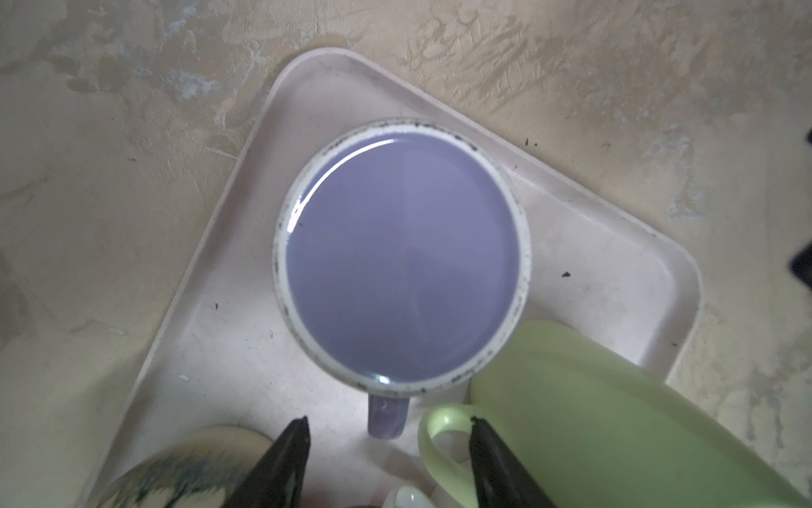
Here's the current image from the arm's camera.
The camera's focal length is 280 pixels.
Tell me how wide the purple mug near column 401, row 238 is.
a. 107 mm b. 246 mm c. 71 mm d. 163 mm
c
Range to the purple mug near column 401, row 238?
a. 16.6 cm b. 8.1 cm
b
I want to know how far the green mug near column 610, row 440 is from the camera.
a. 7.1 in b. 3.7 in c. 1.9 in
b
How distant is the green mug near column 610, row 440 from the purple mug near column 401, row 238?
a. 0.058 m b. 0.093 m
b
